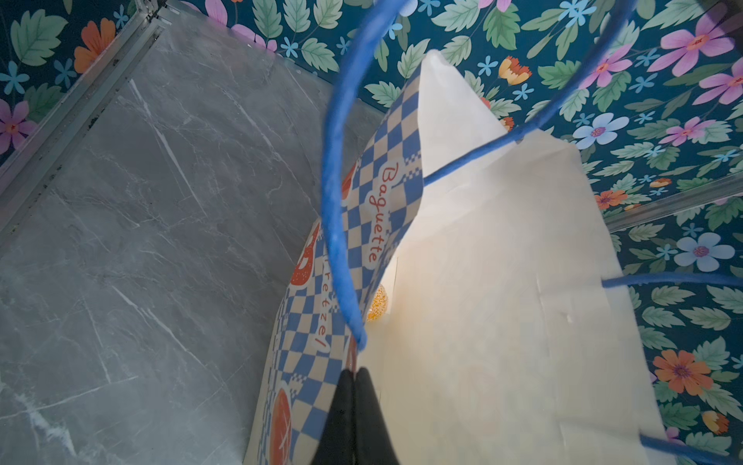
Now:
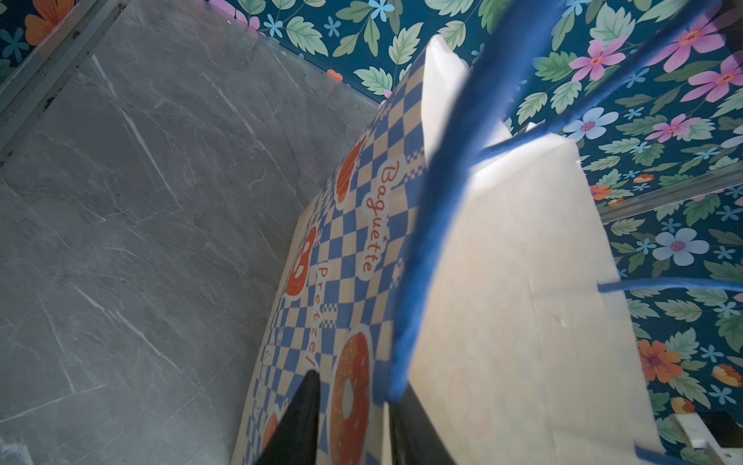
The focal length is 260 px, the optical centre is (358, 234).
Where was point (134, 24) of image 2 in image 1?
[167, 51]
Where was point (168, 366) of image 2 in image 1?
[193, 361]
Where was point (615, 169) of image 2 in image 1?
[630, 173]
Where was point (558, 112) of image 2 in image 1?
[567, 118]
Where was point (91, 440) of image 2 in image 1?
[124, 428]
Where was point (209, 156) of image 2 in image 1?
[231, 167]
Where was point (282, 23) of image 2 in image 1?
[298, 45]
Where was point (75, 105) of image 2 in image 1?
[115, 124]
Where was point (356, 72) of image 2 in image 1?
[367, 87]
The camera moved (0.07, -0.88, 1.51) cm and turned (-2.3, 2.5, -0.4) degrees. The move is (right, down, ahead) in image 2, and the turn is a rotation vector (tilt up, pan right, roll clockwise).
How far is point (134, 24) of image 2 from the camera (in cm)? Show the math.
Same point in image 1: (167, 51)
Lens distortion: small, but non-square pixels can throw off triangulation
Depth by eye: about 34.6 cm
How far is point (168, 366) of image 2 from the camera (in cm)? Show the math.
Same point in image 1: (193, 361)
Lens distortion: small, but non-square pixels can throw off triangulation
Depth by eye: about 26.2 cm
